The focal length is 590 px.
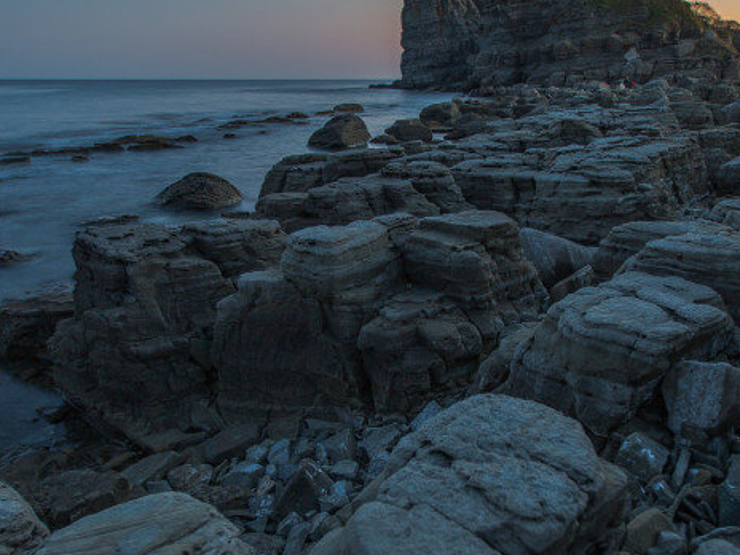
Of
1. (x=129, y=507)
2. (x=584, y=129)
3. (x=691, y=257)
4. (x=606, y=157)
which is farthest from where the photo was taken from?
(x=584, y=129)

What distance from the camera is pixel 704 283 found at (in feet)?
23.6

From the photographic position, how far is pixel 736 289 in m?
7.04

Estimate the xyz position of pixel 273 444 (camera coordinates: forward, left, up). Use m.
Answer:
(8.38, 1.35, -2.40)

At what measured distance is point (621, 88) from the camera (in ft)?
143

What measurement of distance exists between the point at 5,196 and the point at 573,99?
33.2 metres

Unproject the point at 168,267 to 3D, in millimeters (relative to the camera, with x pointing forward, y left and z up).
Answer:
(10631, 3441, 132)

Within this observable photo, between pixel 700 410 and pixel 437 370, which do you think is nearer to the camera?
pixel 700 410

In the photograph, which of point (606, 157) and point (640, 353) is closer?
point (640, 353)

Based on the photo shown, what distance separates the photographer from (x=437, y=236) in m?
9.41

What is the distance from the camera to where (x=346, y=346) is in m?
8.67

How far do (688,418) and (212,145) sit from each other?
50.9 m

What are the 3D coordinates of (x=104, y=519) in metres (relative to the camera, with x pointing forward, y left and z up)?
(4.28, 1.90, -1.75)

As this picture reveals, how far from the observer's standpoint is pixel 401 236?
957 centimetres

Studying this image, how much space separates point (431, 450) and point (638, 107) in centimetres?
2725

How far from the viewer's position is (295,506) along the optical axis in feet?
21.5

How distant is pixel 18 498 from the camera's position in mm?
4556

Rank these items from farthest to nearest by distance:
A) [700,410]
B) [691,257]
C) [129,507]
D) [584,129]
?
[584,129] > [691,257] > [700,410] > [129,507]

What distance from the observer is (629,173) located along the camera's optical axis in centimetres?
1316

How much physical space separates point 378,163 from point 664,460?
16.4 metres

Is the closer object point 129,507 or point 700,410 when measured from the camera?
point 129,507

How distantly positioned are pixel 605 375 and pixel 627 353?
1.04 feet

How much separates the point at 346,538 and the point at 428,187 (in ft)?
42.3
